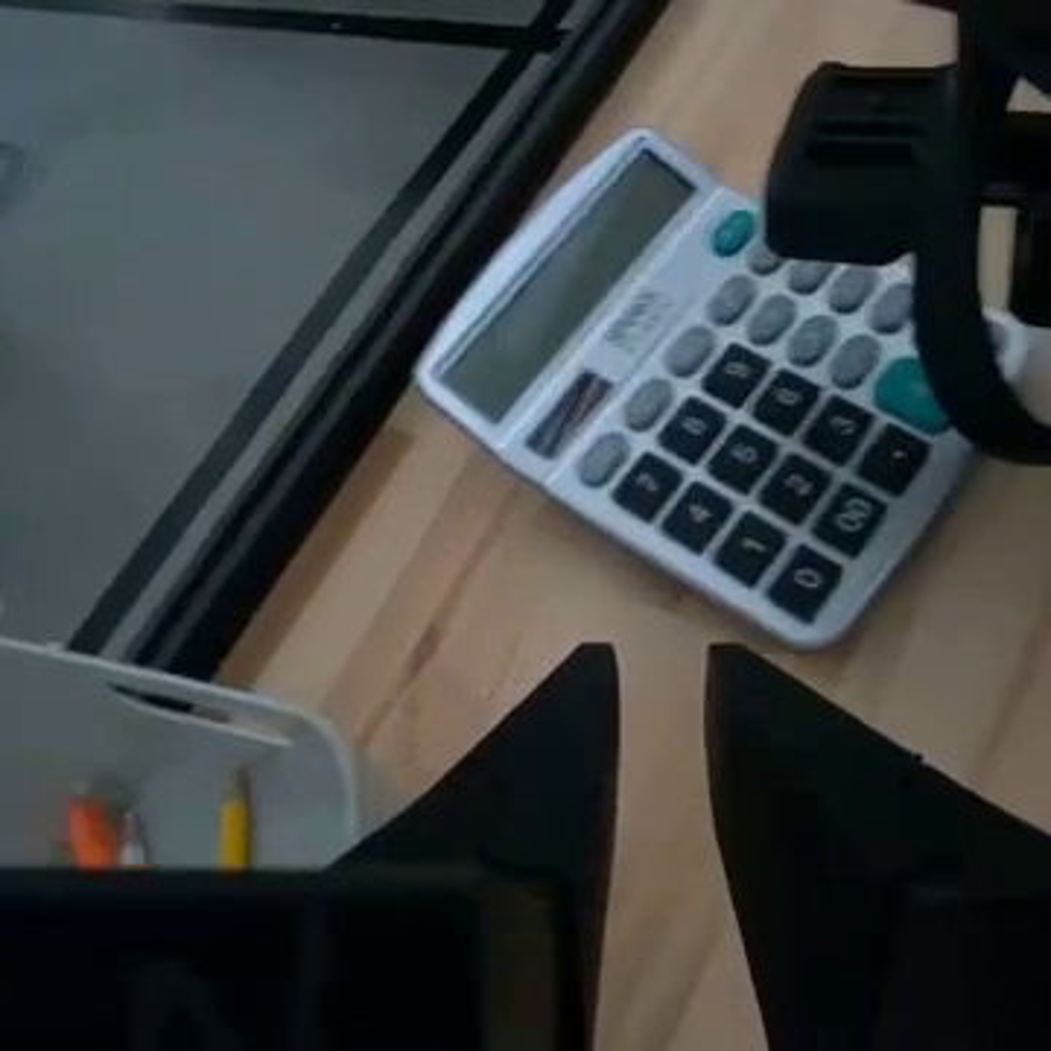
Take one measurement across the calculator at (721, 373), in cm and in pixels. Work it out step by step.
Physical size: about 15.1 cm
Endpoints: (513, 237), (936, 513)
Size in the image = sqrt((936 - 513)^2 + (513 - 237)^2) = 505 px
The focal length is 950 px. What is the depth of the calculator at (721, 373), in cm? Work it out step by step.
Depth = focal length * physical size / size in the image = 950 * 15.1 / 505 = 28.4 cm
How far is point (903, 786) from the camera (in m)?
0.071
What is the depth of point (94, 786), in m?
0.272
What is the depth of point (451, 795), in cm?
6.9
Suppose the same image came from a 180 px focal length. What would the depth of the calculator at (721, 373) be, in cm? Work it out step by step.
Depth = focal length * physical size / size in the image = 180 * 15.1 / 505 = 5.4 cm
